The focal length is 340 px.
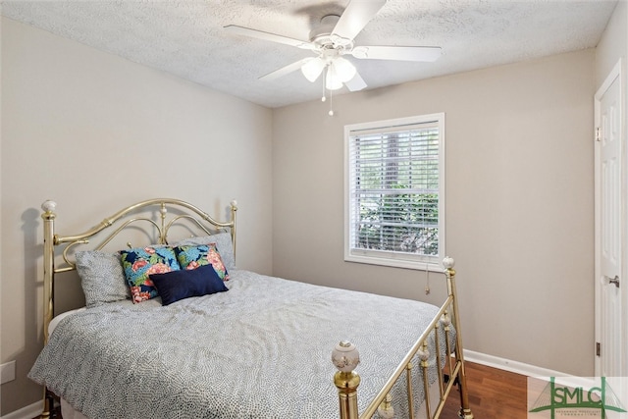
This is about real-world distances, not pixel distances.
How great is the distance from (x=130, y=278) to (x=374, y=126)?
8.40 feet

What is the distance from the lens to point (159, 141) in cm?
302

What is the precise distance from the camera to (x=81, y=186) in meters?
2.52

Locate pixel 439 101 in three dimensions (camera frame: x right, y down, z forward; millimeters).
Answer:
(1146, -989, 3150)

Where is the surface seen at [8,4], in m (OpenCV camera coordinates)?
(-1.82, -1.22, 2.05)

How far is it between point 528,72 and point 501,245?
143 centimetres

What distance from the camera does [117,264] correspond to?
2424 millimetres

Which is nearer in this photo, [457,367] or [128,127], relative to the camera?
[457,367]

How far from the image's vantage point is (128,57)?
9.02ft

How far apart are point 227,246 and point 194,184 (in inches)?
26.6

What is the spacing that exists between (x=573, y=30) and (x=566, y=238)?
1.48m

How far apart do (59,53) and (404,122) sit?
2.83m

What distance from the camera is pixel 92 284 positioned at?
7.41 feet

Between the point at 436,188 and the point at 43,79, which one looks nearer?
the point at 43,79

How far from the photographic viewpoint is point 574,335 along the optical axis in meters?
2.63

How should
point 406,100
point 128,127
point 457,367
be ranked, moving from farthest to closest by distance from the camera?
1. point 406,100
2. point 128,127
3. point 457,367

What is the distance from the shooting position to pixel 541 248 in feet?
8.99

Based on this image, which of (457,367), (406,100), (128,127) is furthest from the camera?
(406,100)

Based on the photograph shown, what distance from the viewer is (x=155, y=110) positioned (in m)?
2.99

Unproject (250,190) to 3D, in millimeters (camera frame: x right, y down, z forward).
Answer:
(-729, -215, 3961)

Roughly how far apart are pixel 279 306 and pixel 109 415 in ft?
3.46

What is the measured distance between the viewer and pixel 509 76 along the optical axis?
2.84 metres
